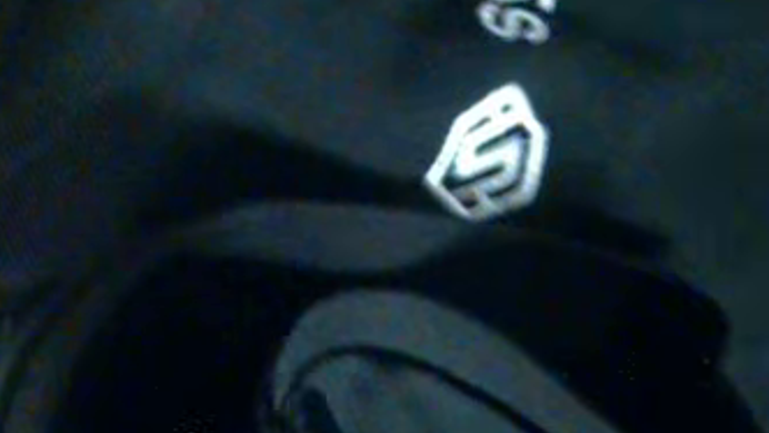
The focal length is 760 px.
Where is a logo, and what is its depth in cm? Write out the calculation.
Location: (482, 179)
Edges: (439, 195), (543, 126)
Size in pixels = sqrt((543 - 439)^2 + (195 - 126)^2) = 125 px
Real size: about 2.1 cm
Depth = focal length * real size / size in pixels = 760 * 2.1 / 125 = 12.8 cm
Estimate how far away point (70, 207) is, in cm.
11.7
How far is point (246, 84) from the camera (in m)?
0.122
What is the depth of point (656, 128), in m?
0.132
